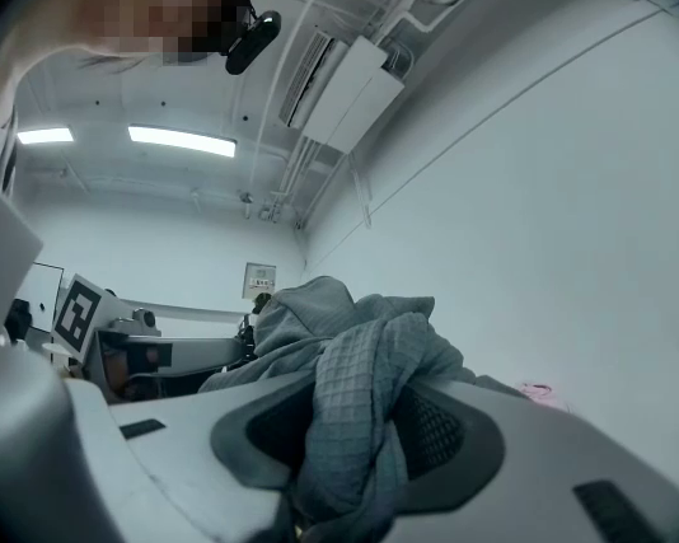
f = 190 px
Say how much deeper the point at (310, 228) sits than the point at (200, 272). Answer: Approx. 28.5 inches
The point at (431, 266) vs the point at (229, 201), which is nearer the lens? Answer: The point at (431, 266)
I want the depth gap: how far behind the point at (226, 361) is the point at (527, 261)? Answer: Approx. 16.8 inches
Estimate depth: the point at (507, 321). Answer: Approx. 24.5 inches
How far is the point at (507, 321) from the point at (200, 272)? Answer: Approx. 130.7 inches
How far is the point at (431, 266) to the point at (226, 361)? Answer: Approx. 42.9 inches
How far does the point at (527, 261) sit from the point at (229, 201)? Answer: Approx. 138.4 inches
